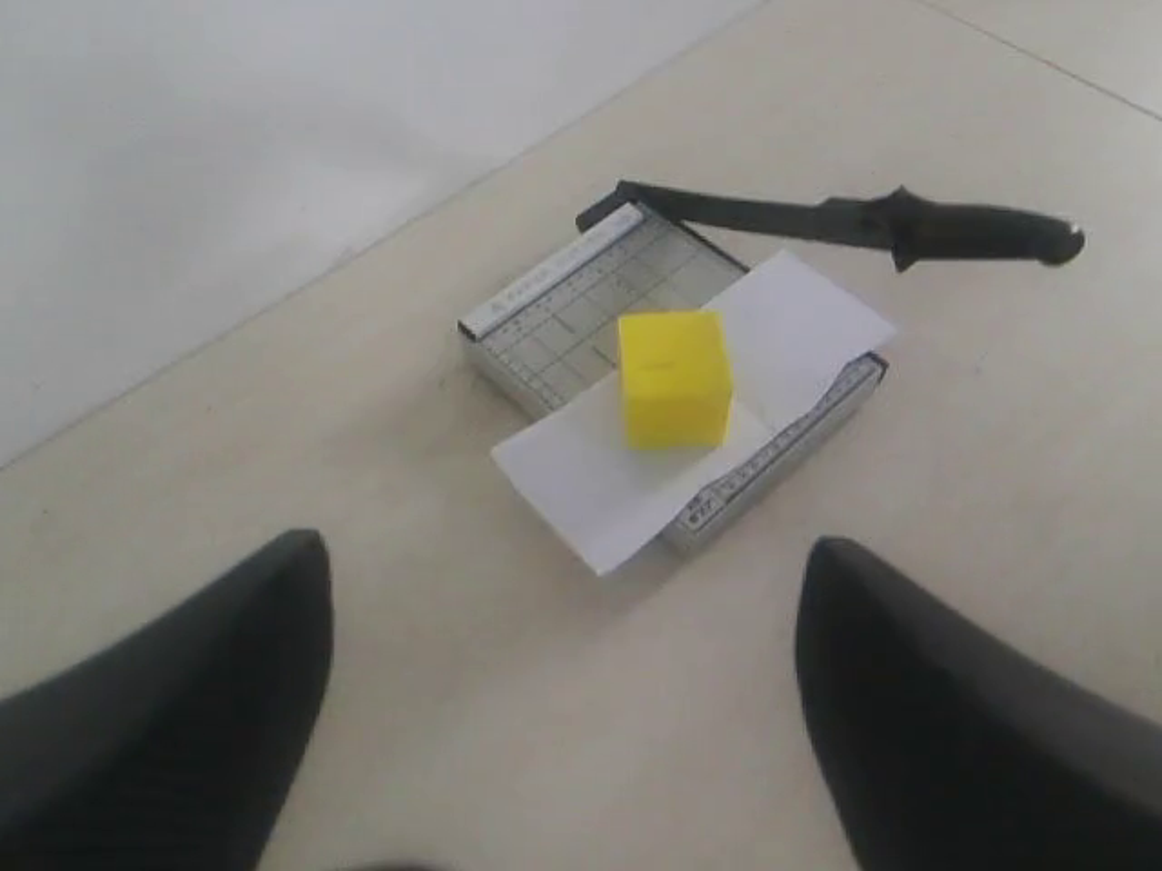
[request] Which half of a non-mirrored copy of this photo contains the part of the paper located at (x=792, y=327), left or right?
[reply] right
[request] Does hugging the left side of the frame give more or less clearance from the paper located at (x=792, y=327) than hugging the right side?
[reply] more
